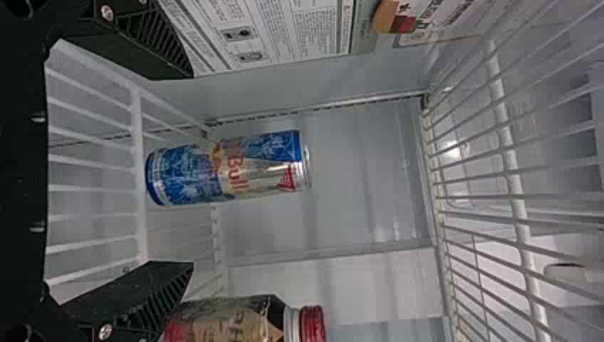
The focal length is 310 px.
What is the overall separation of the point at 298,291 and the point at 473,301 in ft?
0.64

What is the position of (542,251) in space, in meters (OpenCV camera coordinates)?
(0.144, 0.050, 0.188)

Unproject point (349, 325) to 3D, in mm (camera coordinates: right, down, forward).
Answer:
(55, 201, 397)

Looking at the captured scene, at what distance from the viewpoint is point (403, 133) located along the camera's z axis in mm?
405

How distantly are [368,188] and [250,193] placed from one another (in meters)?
0.20

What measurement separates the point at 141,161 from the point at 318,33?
17.1cm

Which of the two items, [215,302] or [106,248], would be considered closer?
[215,302]

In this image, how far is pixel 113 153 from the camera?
0.43m

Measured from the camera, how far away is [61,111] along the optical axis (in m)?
0.31

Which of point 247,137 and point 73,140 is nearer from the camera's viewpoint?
point 247,137

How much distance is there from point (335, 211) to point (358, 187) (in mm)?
44

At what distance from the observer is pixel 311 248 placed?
0.41 metres

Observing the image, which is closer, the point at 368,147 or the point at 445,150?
the point at 445,150

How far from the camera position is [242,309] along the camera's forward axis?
245 mm

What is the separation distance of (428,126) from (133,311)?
35.1cm

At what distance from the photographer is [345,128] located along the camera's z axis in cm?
41.1

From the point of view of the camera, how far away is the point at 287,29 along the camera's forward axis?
0.21m

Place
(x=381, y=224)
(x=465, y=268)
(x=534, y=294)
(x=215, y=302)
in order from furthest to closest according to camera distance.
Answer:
(x=381, y=224)
(x=465, y=268)
(x=215, y=302)
(x=534, y=294)

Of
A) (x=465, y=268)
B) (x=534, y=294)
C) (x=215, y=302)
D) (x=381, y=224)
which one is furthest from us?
(x=381, y=224)

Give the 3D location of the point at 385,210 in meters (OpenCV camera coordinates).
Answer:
(0.102, 0.053, 0.403)

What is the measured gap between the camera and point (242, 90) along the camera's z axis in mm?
311

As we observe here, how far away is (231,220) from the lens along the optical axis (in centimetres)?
41.9

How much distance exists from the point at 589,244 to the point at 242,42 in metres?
0.44
